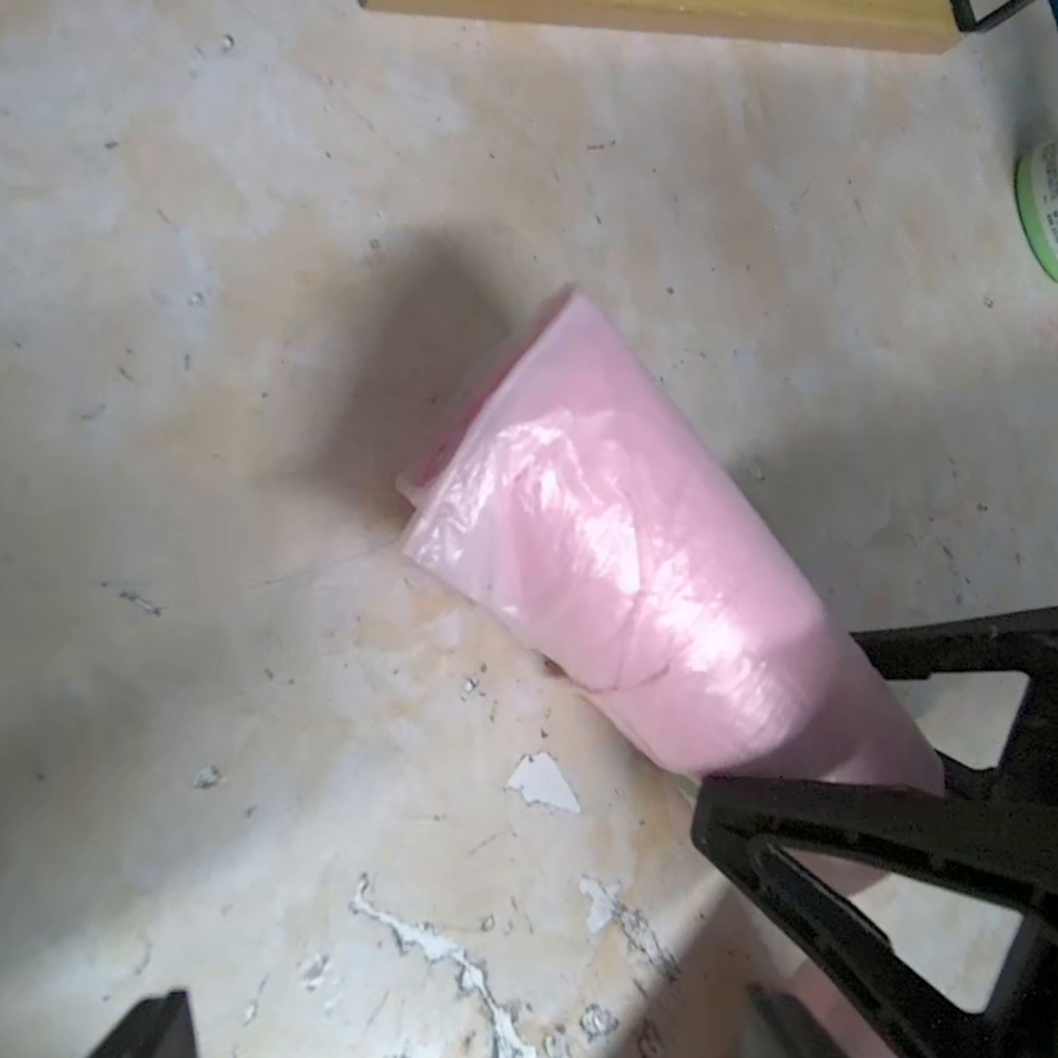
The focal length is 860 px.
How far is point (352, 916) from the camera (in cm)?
16.3
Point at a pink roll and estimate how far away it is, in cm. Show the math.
Location: (586, 525)
Opposite edges: (571, 679), (767, 528)
Apparent size = √((767 − 571)² + (679 − 528)²) = 247 px
Physical size ≈ 4.7 cm
Depth = focal length × physical size ÷ apparent size = 860 × 4.7 ÷ 247 = 16.4 cm
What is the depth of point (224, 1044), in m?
0.147
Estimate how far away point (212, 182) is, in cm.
17.2
